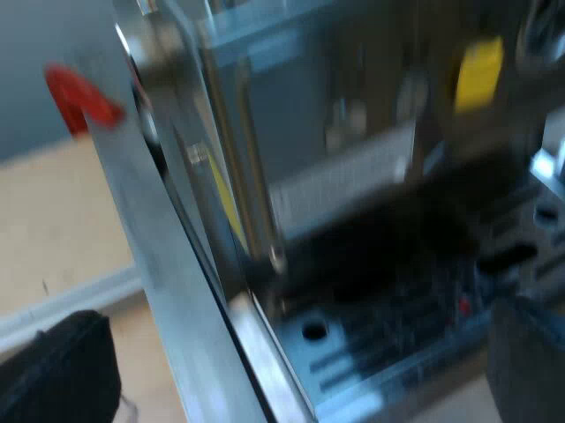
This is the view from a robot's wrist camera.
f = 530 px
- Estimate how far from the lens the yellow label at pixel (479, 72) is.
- About 233 mm.
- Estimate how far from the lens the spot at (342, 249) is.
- About 446 mm.
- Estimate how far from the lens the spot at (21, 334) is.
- About 458 mm.
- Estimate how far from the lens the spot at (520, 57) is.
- About 244 mm.
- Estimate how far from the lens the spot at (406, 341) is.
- About 391 mm.
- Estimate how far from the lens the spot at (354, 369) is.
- About 381 mm.
